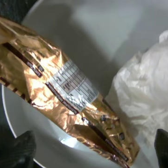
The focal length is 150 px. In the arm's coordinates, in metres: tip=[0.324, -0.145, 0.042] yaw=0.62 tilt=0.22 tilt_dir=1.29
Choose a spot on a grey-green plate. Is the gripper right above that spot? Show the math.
Grey-green plate: pixel (101, 28)
Where the gripper would land: (86, 103)
Offset right in the image ≈ 0.012 m
Offset up in the image ≈ 0.066 m
Image right, in the arm's axes = (cos(yaw), sin(yaw)) = (cos(0.62), sin(0.62)) = (0.814, 0.581)
Image up, in the arm's axes = (-sin(yaw), cos(yaw)) = (-0.581, 0.814)
Move = offset right × image right + offset up × image up = 0.012 × (0.814, 0.581) + 0.066 × (-0.581, 0.814) = (-0.029, 0.061) m
New position = tip + move = (0.324, -0.145) + (-0.029, 0.061) = (0.295, -0.084) m
Distance to move = √((-0.029)² + 0.061²) = 0.068 m
Lined up (within 0.02 m)? 0.068 ≥ 0.02, so no
